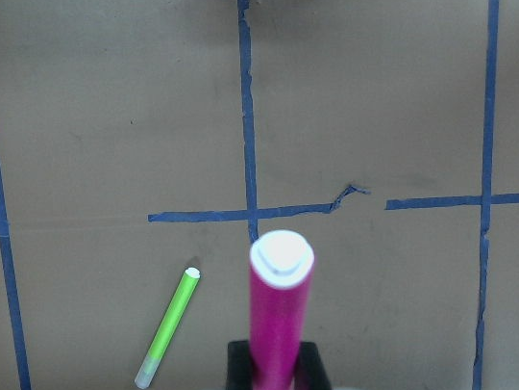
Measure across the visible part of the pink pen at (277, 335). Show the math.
Physical size ≈ 1.5 cm
Edge pixels: (250, 335), (300, 335)
Size in pixels = 300 − 250 = 50 px
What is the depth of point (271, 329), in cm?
12.4
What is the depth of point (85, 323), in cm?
44.3
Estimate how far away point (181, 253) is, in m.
0.438
